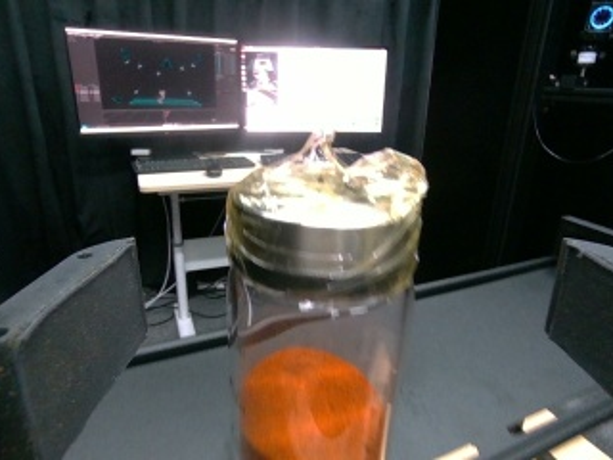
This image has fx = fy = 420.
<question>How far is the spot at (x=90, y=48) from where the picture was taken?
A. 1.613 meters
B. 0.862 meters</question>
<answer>A</answer>
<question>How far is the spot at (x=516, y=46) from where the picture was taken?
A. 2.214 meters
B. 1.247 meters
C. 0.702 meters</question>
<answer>B</answer>
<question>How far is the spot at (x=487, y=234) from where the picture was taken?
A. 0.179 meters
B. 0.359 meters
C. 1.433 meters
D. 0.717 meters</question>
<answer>C</answer>
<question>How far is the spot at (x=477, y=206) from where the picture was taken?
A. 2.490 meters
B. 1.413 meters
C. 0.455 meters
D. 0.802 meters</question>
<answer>B</answer>
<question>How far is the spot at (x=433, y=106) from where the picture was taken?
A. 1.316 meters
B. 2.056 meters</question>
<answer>A</answer>
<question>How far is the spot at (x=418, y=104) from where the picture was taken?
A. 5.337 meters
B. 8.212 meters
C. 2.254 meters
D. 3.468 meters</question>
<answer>C</answer>
